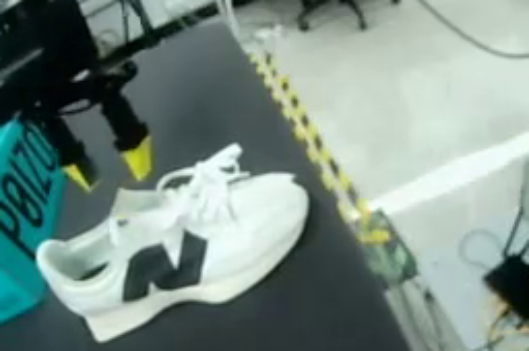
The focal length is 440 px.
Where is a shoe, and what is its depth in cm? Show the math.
Location: (213, 230)
Edges: (152, 194), (212, 303)
Span in pixels = √((212 − 152)² + (303 − 194)²) = 124 px
Physical span ≈ 12.3 cm
Distance = focal length × physical span ÷ span in pixels = 440 × 12.3 ÷ 124 = 43.6 cm
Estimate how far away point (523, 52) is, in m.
1.927
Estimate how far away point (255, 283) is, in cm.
44.0
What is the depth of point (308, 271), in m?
0.437
